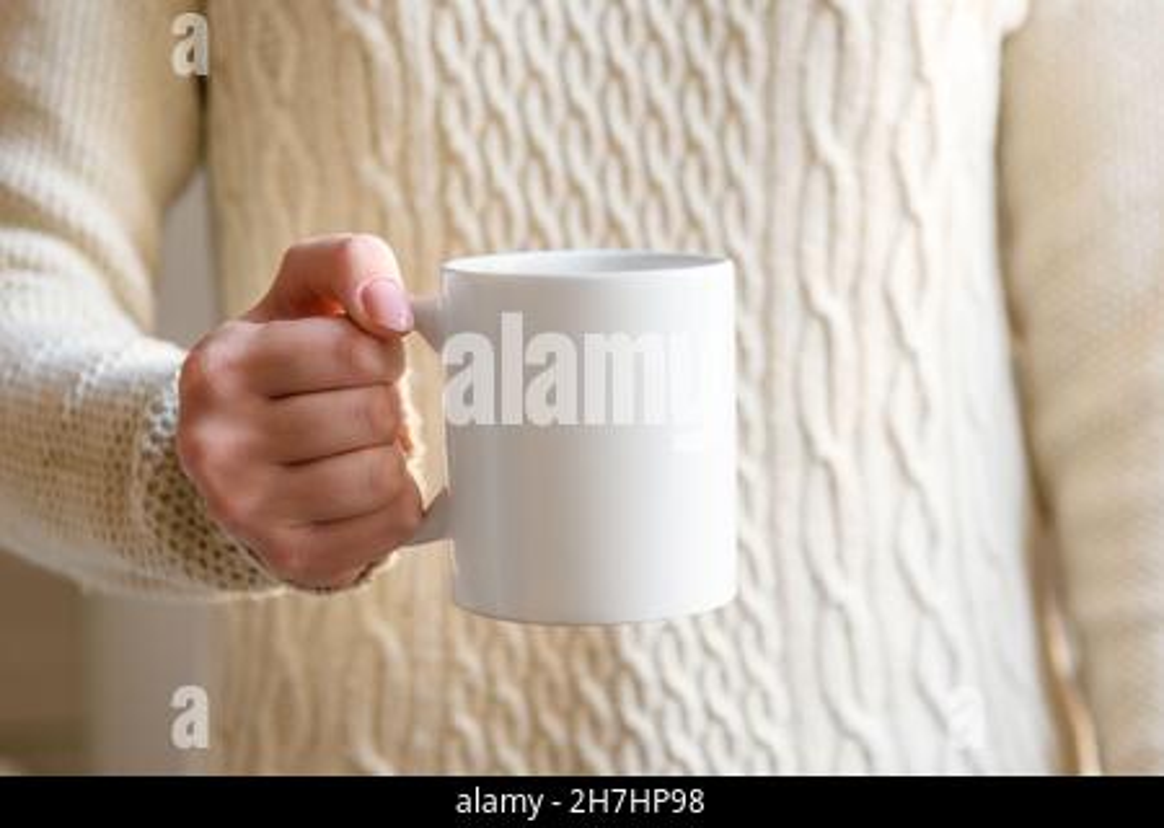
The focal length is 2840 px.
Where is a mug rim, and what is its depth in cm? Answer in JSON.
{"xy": [580, 262], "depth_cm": 79.4}
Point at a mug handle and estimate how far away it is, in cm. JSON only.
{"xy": [435, 340], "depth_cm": 76.5}
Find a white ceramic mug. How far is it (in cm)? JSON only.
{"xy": [585, 433], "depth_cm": 74.8}
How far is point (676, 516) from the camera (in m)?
0.762
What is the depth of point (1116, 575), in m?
1.059
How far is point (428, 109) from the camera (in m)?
1.017
